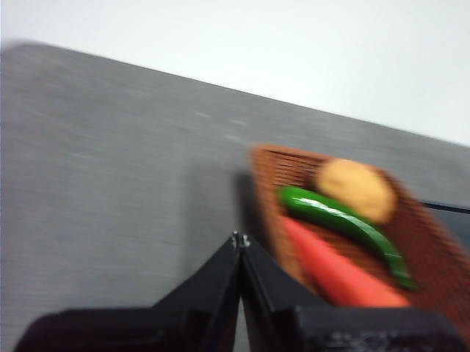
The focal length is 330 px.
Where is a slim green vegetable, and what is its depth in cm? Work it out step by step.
Location: (304, 204)
Opposite edges: (281, 187), (406, 267)
Span in the image = √((406 − 281)² + (267 − 187)²) = 148 px
Actual span ≈ 14.8 cm
Distance from the camera = focal length × actual span ÷ span in the image = 330 × 14.8 ÷ 148 = 33.0 cm
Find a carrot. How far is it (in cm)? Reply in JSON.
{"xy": [348, 285], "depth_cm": 25.8}
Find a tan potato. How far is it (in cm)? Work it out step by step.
Location: (348, 181)
Opposite edges: (321, 165), (394, 207)
Span in the image = √((394 − 321)² + (207 − 165)²) = 84 px
Actual span ≈ 9.9 cm
Distance from the camera = focal length × actual span ÷ span in the image = 330 × 9.9 ÷ 84 = 38.9 cm
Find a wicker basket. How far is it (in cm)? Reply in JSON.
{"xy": [438, 262], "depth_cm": 31.6}
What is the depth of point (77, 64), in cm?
59.5
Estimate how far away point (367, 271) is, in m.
0.328
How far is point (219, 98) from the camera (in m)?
0.671
